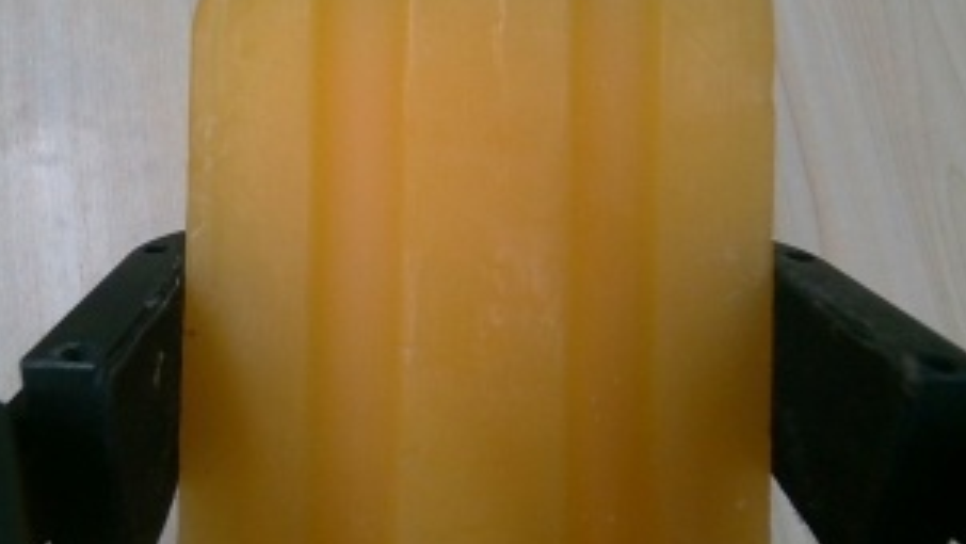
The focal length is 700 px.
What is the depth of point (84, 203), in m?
0.20
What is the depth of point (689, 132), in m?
0.08
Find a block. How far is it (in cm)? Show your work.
Position in the image: (481, 232)
Edge pixels: (187, 261), (769, 267)
Apparent span = sqrt((769 - 187)^2 + (267 - 261)^2) = 582 px
Physical span: about 6.7 cm
Distance = focal length * physical span / apparent span = 700 * 6.7 / 582 = 8.1 cm
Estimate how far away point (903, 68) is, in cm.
23.0
